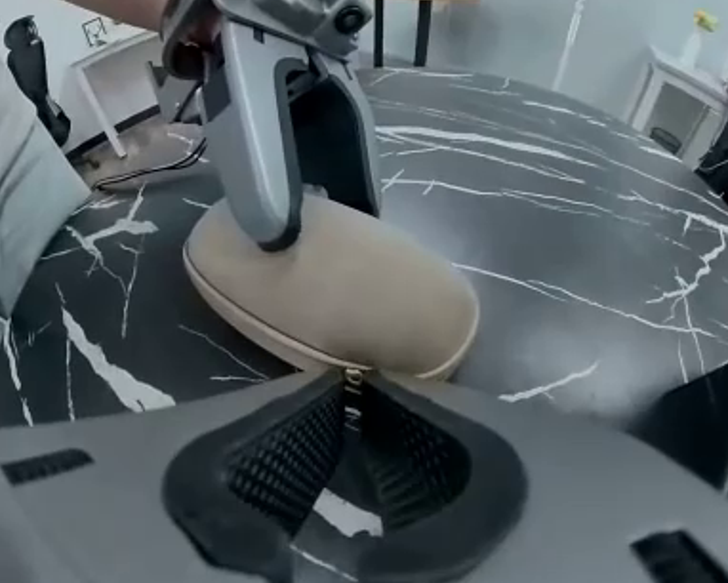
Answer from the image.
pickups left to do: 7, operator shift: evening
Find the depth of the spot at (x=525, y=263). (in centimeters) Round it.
18 centimeters
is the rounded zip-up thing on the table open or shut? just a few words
it's shut
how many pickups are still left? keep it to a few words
7 pickups
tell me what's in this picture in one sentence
a beige zip case sits on a dark tabletop with white marble-like veins, with a grey gripper reaching down to it from above and part of another gripper in the foreground.
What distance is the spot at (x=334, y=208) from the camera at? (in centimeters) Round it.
12 centimeters
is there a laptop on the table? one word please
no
